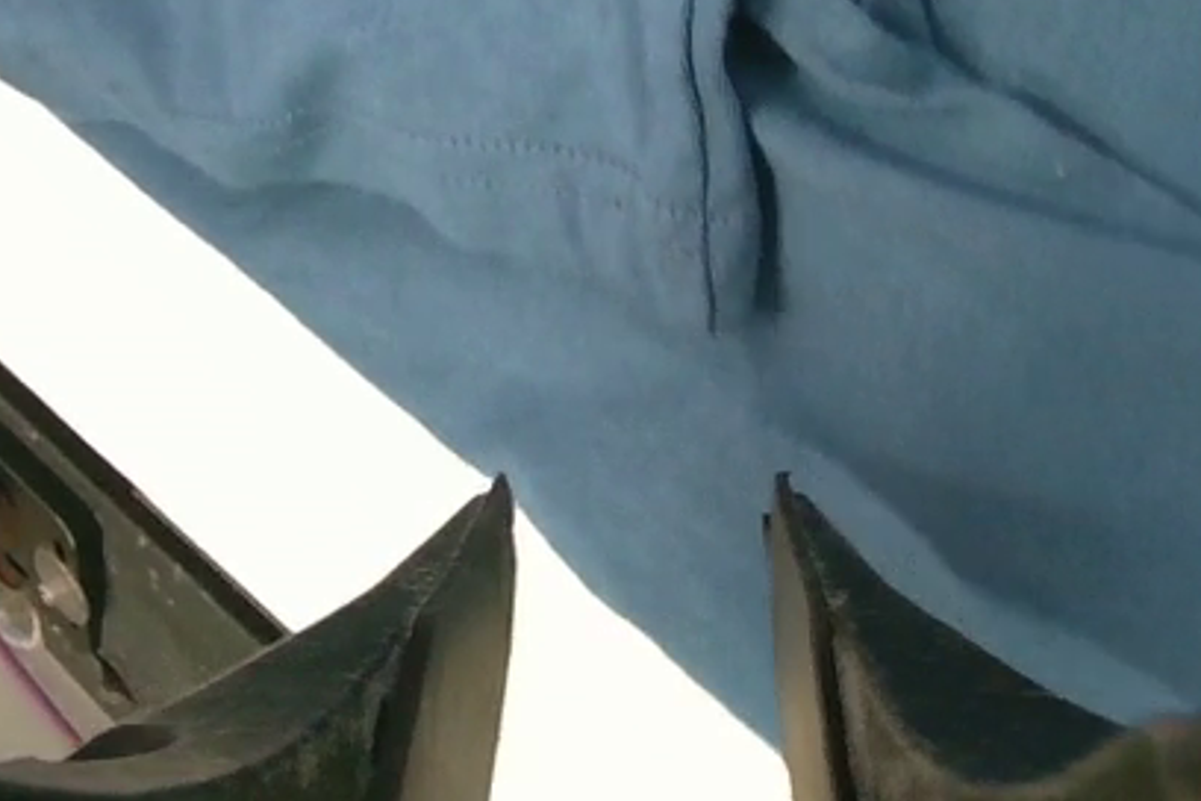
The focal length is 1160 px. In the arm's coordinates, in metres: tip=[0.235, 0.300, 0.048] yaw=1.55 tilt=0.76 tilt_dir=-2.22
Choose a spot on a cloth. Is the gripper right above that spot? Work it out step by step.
Cloth: pixel (1017, 95)
Where the gripper would land: (768, 428)
Gap right in the image ≈ 0.032 m
Gap up in the image ≈ 0.053 m
Image right, in the arm's axes = (cos(yaw), sin(yaw)) = (cos(1.55), sin(1.55)) = (0.021, 1.000)
Image up, in the arm's axes = (-sin(yaw), cos(yaw)) = (-1.000, 0.021)
Move = gap right × image right + gap up × image up = 0.032 × (0.021, 1.000) + 0.053 × (-1.000, 0.021) = (-0.052, 0.033) m
Target = tip + move = (0.235, 0.300) + (-0.052, 0.033) = (0.183, 0.333) m
Distance to move = √((-0.052)² + 0.033²) = 0.062 m
Lined up (within 0.02 m)? 0.062 ≥ 0.02, so no
